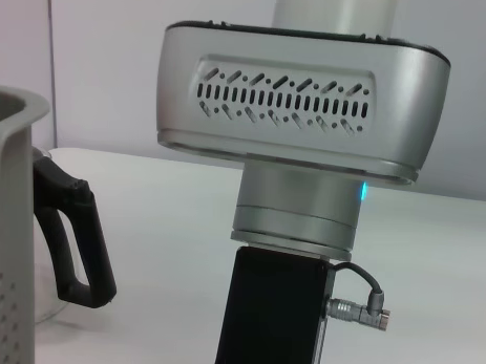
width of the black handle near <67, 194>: 4.0 centimetres
